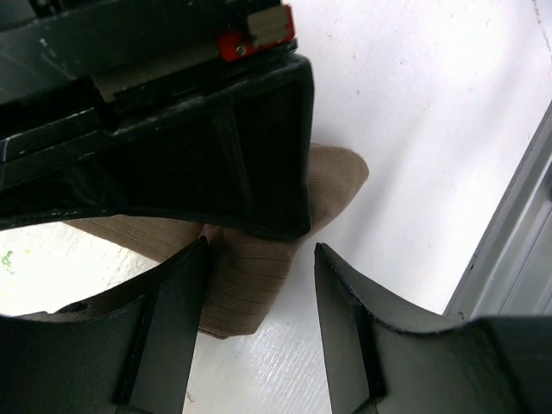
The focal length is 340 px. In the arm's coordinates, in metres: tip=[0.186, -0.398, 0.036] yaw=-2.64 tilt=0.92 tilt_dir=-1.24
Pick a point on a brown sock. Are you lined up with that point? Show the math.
Brown sock: pixel (252, 265)
Spot straight below the gripper: (261, 249)
Offset right in the picture ~ -0.005 m
Offset up in the picture ~ -0.005 m
Picture right, in the arm's axes = (cos(yaw), sin(yaw)) = (cos(-2.64), sin(-2.64)) = (-0.877, -0.481)
Picture up, in the arm's axes = (-sin(yaw), cos(yaw)) = (0.481, -0.877)
Move = offset right * picture right + offset up * picture up = -0.005 * (-0.877, -0.481) + (-0.005) * (0.481, -0.877) = (0.002, 0.007) m
New position = tip + move = (0.186, -0.398) + (0.002, 0.007) = (0.188, -0.391) m
Distance to move = sqrt(0.002**2 + 0.007**2) = 0.007 m
Lined up (within 0.02 m)? 0.007 < 0.02, so yes
